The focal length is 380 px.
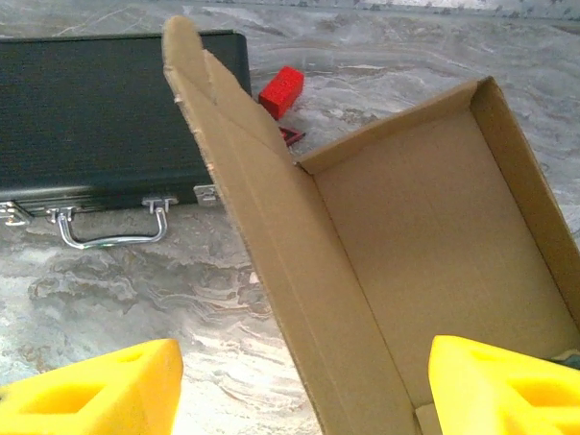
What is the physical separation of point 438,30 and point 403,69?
107mm

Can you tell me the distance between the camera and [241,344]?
1.177 feet

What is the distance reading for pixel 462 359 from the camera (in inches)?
2.94

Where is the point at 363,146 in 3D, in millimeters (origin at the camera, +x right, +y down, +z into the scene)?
(59, -57, 301)

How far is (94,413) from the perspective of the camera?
0.060m

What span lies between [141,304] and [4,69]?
292 mm

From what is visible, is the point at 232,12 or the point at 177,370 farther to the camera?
the point at 232,12

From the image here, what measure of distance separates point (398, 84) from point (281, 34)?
0.182 m

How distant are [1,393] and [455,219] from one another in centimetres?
29.3

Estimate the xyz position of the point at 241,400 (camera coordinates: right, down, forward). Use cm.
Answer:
(-4.4, 16.5, 33.8)

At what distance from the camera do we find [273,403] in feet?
1.108

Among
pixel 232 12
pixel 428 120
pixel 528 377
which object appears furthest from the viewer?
pixel 232 12

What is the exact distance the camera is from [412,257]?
0.990 ft

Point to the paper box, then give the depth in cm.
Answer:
(437, 246), 29.8 cm

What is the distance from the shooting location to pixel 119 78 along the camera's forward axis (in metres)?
0.406

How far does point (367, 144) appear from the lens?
0.302 m

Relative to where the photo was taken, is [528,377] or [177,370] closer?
[528,377]

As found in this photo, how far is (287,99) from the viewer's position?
461 millimetres
